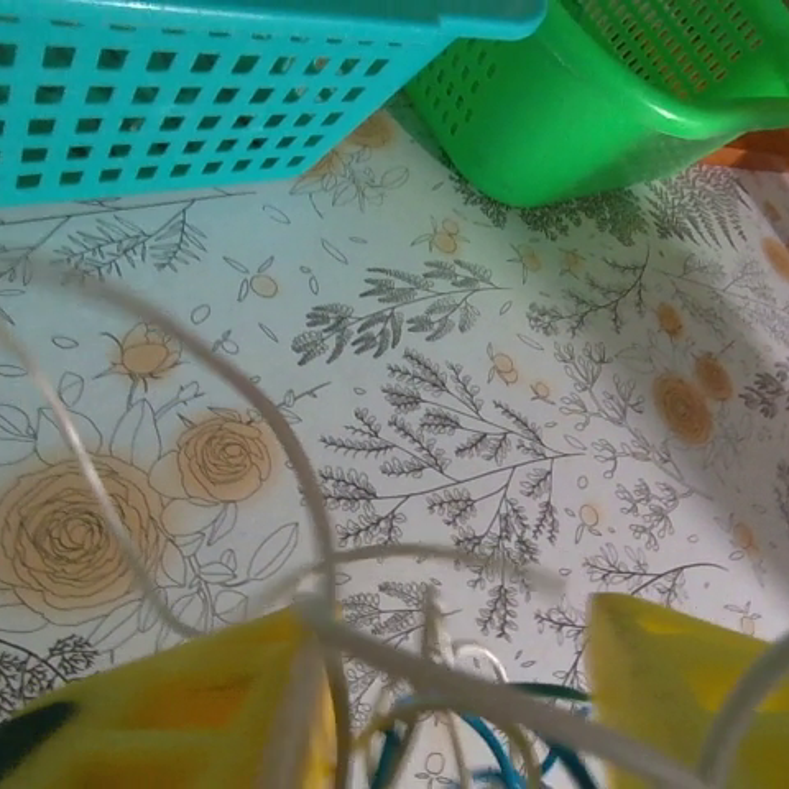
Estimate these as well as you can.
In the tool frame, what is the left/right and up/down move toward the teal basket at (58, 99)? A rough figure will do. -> left by 9 cm and up by 7 cm
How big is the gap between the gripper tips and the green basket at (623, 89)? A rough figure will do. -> 19 cm
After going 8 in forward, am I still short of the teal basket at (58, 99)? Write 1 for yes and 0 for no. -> 0
